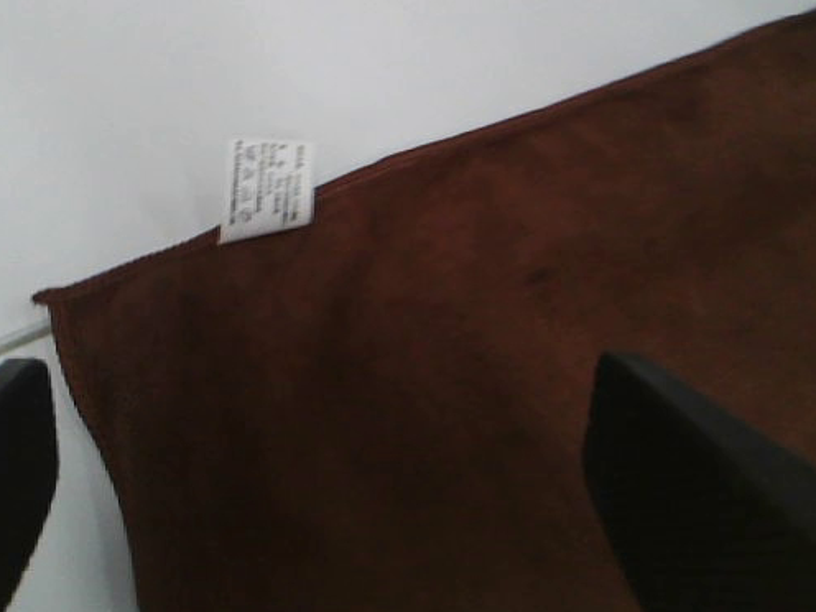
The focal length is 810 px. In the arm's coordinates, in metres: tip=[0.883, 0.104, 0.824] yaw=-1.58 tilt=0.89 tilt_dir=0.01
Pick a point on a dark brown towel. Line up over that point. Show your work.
Dark brown towel: pixel (333, 408)
Spot straight below the gripper: (317, 527)
Gap right in the image ≈ 0.004 m
Gap up in the image ≈ 0.031 m
Image right, in the arm's axes = (cos(yaw), sin(yaw)) = (cos(-1.58), sin(-1.58)) = (-0.009, -1.000)
Image up, in the arm's axes = (-sin(yaw), cos(yaw)) = (1.000, -0.009)
Move = gap right * image right + gap up * image up = 0.004 * (-0.009, -1.000) + 0.031 * (1.000, -0.009) = (0.031, -0.004) m
Goal = tip + move = (0.883, 0.104) + (0.031, -0.004) = (0.914, 0.100) m
Length of the move = sqrt(0.031^2 + (-0.004)^2) = 0.031 m
Lined up to begin with (within 0.02 m)? 0.031 >= 0.02, so no
